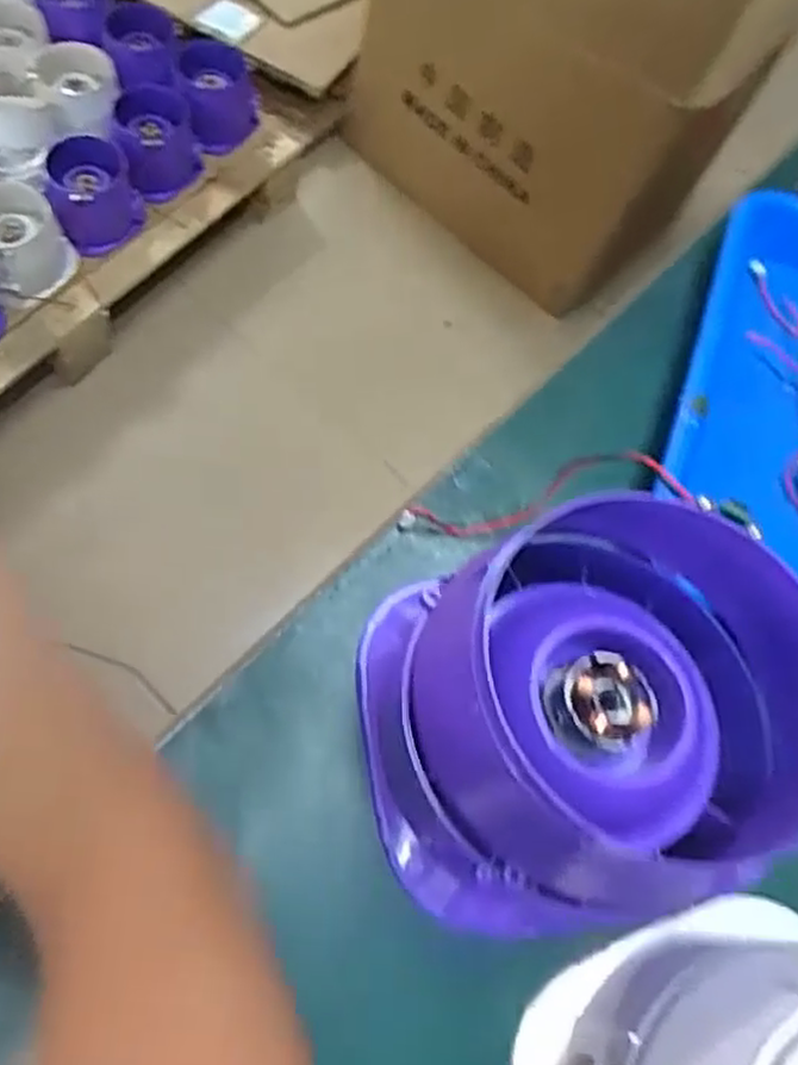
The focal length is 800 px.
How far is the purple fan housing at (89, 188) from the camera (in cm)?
119.0
